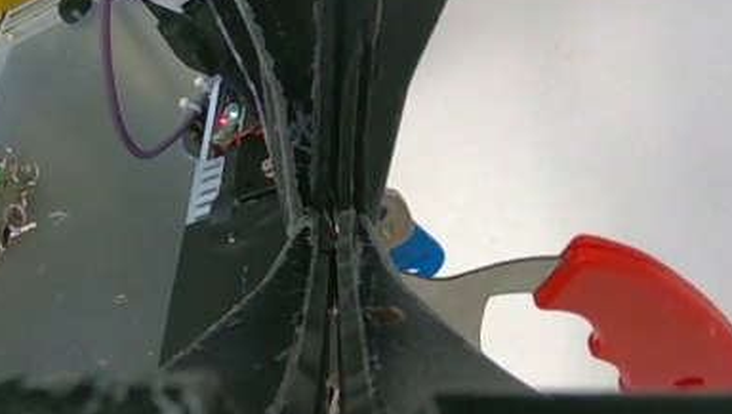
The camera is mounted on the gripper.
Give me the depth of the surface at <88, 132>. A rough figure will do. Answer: Estimated at 75 cm.
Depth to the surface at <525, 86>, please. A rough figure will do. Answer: The camera is 51 cm from the surface at <525, 86>.
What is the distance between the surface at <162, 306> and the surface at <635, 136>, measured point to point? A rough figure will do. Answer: Somewhere around 33 cm.
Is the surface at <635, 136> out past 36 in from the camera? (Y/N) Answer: N
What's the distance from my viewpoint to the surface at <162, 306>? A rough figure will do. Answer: It's about 57 cm away.
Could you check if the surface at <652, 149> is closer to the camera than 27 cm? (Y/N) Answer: N
